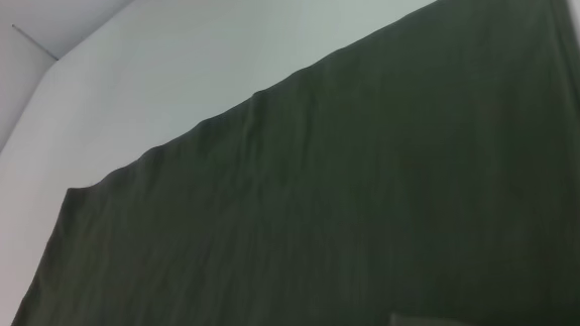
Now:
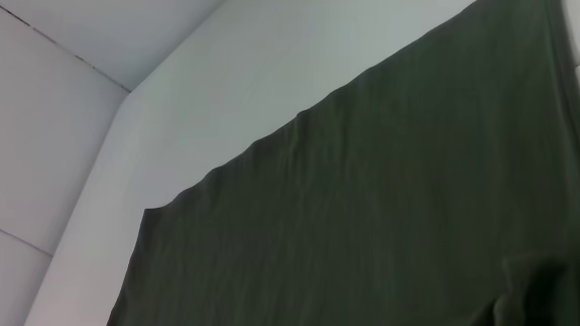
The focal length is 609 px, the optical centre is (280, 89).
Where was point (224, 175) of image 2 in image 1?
[164, 156]
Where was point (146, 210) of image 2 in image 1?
[70, 190]
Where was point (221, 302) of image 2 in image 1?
[155, 298]
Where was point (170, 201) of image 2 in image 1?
[99, 181]
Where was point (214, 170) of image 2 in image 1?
[153, 149]
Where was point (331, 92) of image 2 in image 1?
[293, 73]
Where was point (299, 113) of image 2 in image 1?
[255, 93]
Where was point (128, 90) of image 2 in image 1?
[55, 57]
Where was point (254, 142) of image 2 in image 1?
[202, 122]
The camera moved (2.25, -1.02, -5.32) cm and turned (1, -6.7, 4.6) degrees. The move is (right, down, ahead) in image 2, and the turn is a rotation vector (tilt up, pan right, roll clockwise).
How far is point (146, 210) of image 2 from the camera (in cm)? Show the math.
Match in image 1: (70, 190)
Lens distortion: small
Corrected for the turn = (70, 190) rotated by (-1, 6.7, -4.6) degrees = (155, 211)
Shift in x = 155 - 146 = 9 px, too small to triangulate
Estimated depth ≈ 75.2 cm
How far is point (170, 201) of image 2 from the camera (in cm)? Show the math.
Match in image 1: (99, 181)
Lens distortion: small
Corrected for the turn = (99, 181) rotated by (-1, 6.7, -4.6) degrees = (182, 200)
Shift in x = 182 - 170 = 12 px
Pixels from centre = 182 - 280 = -98 px
Depth = (focal length · move right - pixels from centre · move ahead) / shift = (609 · 2.25 - (-98) · (-5.32)) / 12 = (1370.25 - 521.36) / 12 = 848.89 / 12 = 70.7 cm
